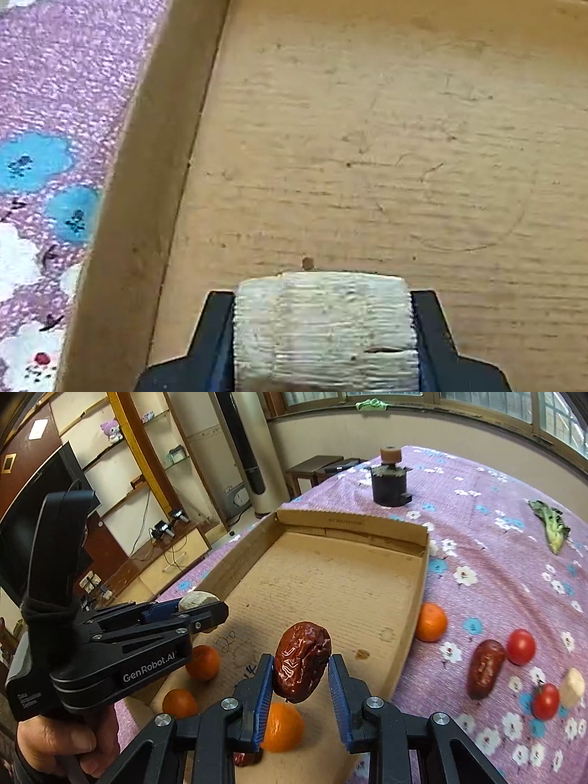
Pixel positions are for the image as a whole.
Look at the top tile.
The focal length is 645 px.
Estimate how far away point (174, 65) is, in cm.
17.9
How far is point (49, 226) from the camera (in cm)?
16.8
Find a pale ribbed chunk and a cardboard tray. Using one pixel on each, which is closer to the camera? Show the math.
Pale ribbed chunk: pixel (325, 356), depth ≈ 9.7 cm
Cardboard tray: pixel (133, 140), depth ≈ 15.5 cm
Depths: 9.7 < 15.5
Answer: pale ribbed chunk
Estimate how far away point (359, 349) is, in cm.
9.8
